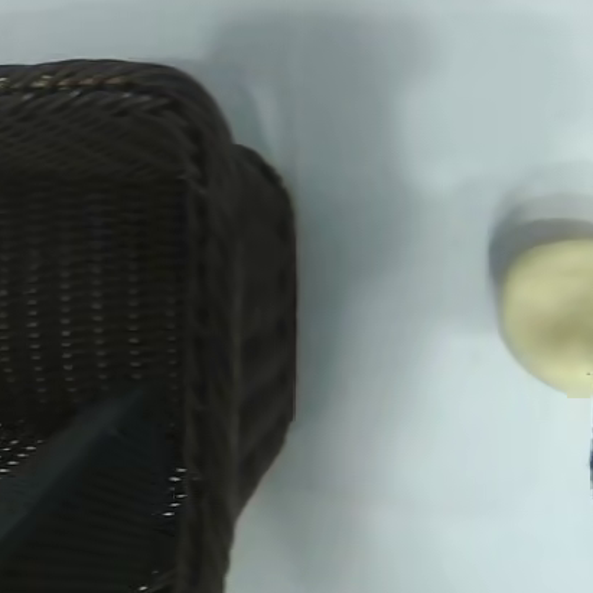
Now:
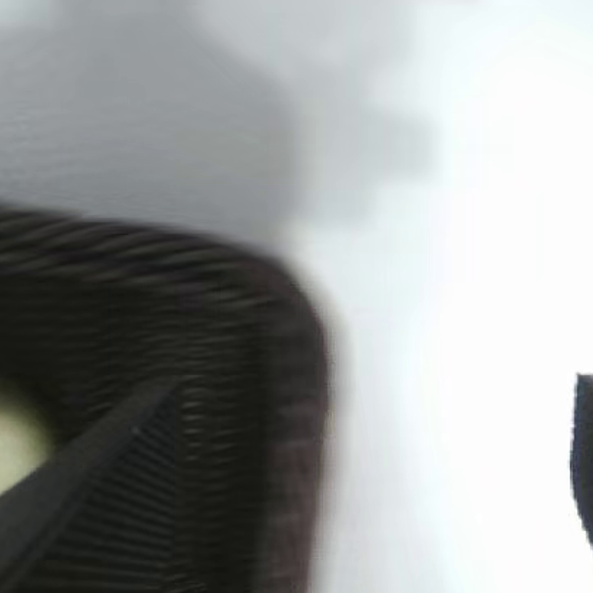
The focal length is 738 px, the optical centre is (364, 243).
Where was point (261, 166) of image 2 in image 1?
[249, 67]
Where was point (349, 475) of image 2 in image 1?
[332, 341]
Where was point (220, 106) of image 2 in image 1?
[215, 21]
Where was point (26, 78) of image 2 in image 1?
[69, 23]
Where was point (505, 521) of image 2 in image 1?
[480, 378]
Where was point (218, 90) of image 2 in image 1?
[213, 7]
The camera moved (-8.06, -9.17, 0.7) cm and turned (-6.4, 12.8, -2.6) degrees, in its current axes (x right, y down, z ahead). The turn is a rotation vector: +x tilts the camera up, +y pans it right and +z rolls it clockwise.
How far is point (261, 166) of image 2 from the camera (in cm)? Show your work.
Same point in image 1: (249, 67)
Lens distortion: small
Corrected for the turn = (249, 67) rotated by (6.4, -12.8, 2.6) degrees = (74, -47)
Disparity in y = -47 - 166 = -213 px
Pixels from centre = -47 - 243 = -290 px
Depth = (focal length * move down - pixels from centre * move ahead) / disparity = (738 * (-9.17) - (-290) * 0.7) / (-213) = (-6767.46 - (-203)) / (-213) = -6564.46 / (-213) = 30.8 cm
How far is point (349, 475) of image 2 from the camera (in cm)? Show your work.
Same point in image 1: (332, 341)
Lens distortion: small
Corrected for the turn = (332, 341) rotated by (6.4, -12.8, 2.6) degrees = (161, 254)
Disparity in y = 254 - 475 = -221 px
Pixels from centre = 254 - 243 = 11 px
Depth = (focal length * move down - pixels from centre * move ahead) / disparity = (738 * (-9.17) - 11 * 0.7) / (-221) = (-6767.46 - 7.7) / (-221) = -6775.16 / (-221) = 30.7 cm
